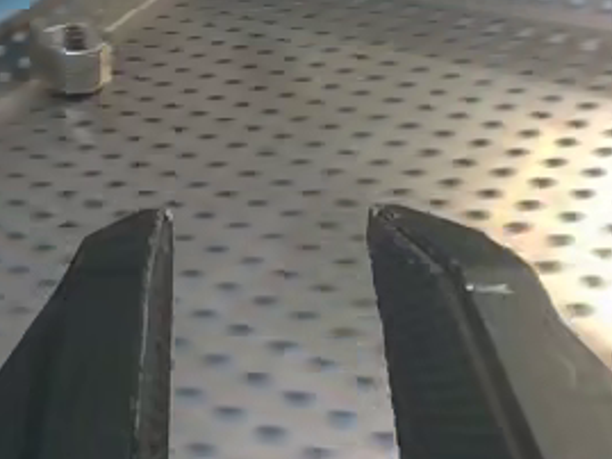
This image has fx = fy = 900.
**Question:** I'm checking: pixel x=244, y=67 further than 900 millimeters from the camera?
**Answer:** Nope

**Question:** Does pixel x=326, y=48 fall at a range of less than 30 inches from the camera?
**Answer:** Yep

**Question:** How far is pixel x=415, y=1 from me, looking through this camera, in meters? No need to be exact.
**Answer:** I'd estimate 0.44 meters.

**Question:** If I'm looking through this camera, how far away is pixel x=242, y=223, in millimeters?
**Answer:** Around 318 millimeters.

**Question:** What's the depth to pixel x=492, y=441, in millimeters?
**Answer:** I'd say 68 millimeters.

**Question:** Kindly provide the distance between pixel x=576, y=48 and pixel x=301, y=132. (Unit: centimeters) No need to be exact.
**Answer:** 13 centimeters

